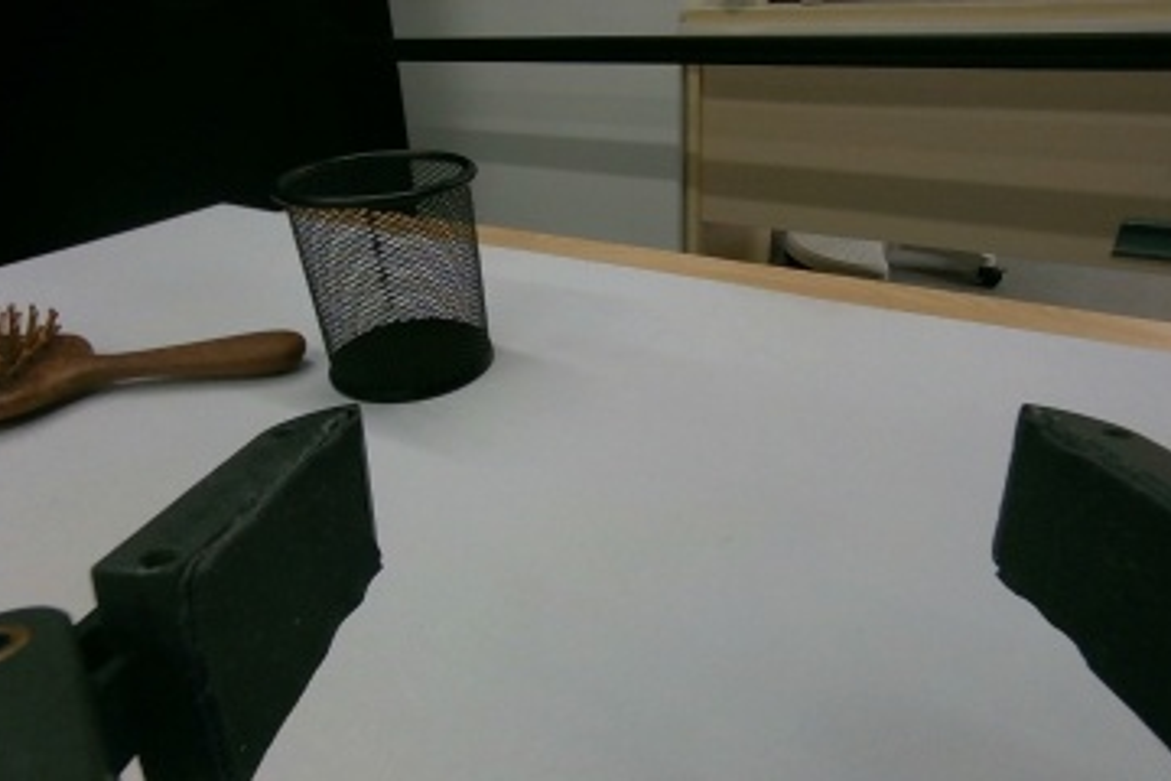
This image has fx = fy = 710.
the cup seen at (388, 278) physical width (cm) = 7.6
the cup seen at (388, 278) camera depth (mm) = 304
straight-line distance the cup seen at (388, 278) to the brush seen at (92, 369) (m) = 0.167
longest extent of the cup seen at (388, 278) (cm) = 12.5
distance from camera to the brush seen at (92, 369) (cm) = 34.3
